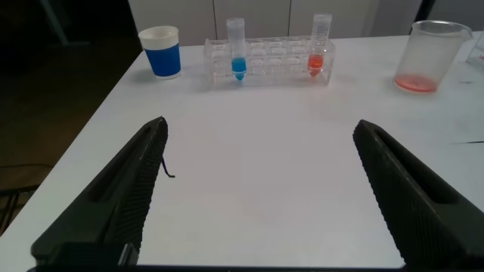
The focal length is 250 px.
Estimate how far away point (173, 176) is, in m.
0.32
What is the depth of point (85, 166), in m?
0.34
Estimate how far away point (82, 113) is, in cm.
185.0
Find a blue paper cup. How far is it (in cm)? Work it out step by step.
Pixel: (159, 37)
Opposite edges: (158, 27), (161, 79)
Apparent span = √((161 - 158)² + (79 - 27)²) = 52 px
Actual span ≈ 10.7 cm
Depth = focal length × actual span / apparent span = 250 × 10.7 / 52 = 51.4 cm
